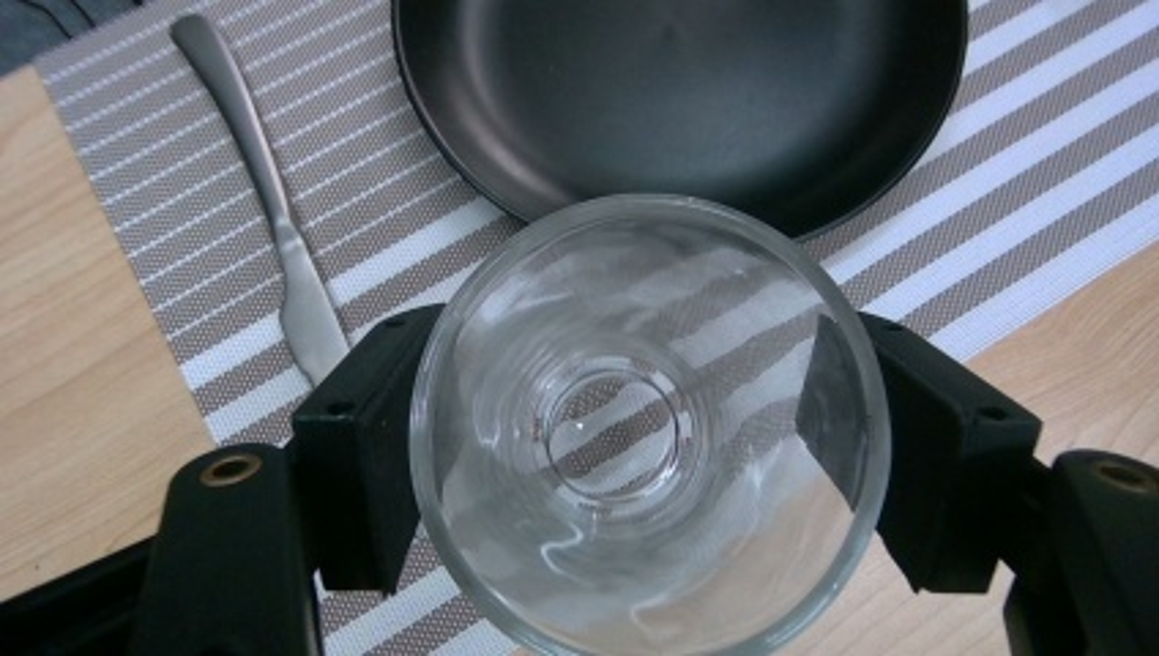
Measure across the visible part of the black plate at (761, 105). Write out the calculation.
Physical span ≈ 18.3 cm
Opposite edges: (422, 118), (941, 118)
Span in pixels = 941 - 422 = 519 px
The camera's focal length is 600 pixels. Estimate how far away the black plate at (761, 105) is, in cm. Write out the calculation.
Distance from the camera = focal length · physical span / span in pixels = 600 · 18.3 / 519 = 21.2 cm
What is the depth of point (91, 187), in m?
0.236
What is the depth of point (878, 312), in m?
0.220
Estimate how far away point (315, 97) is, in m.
0.242
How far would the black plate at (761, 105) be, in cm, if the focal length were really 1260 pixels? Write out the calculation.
Distance from the camera = focal length · physical span / span in pixels = 1260 · 18.3 / 519 = 44.4 cm
